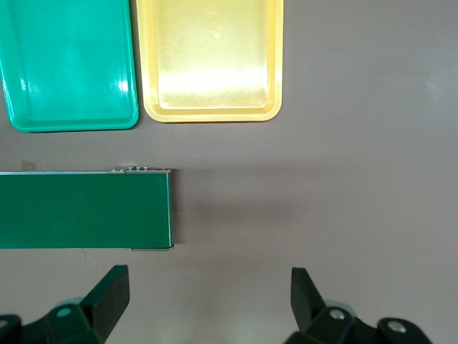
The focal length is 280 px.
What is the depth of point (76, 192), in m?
0.517
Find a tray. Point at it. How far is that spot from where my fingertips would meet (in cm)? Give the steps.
Where the fingertips would meet: at (212, 274), depth ~ 16.4 cm
Tray: at (210, 53), depth ~ 53.7 cm
Ahead = object depth - fingertip depth = 53.7 - 16.4 = 37.3 cm
Right of the fingertips ~ -2.8 cm
Down from the fingertips ~ -29.2 cm
Total distance = sqrt(ahead**2 + right**2 + down**2) = sqrt(37.3**2 + (-2.8)**2 + (-29.2)**2) = 47.5 cm
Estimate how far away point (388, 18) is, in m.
0.528
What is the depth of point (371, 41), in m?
0.536
